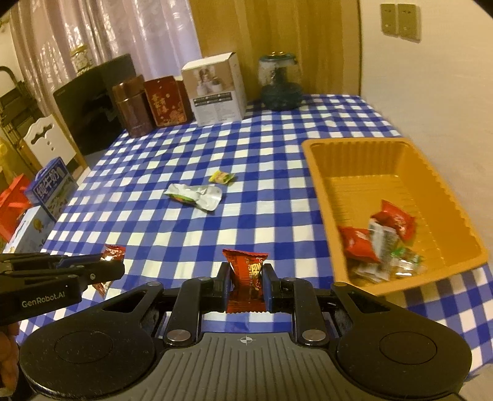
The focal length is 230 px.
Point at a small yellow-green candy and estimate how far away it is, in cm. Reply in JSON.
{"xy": [222, 177], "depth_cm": 42.3}
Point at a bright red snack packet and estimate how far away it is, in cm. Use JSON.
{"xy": [246, 281], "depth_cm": 12.3}
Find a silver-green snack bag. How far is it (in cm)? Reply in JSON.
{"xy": [195, 195], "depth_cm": 39.2}
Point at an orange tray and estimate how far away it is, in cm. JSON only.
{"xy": [314, 173], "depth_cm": 30.2}
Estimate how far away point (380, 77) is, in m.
0.479
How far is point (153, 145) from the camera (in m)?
0.605
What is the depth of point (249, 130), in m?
0.557
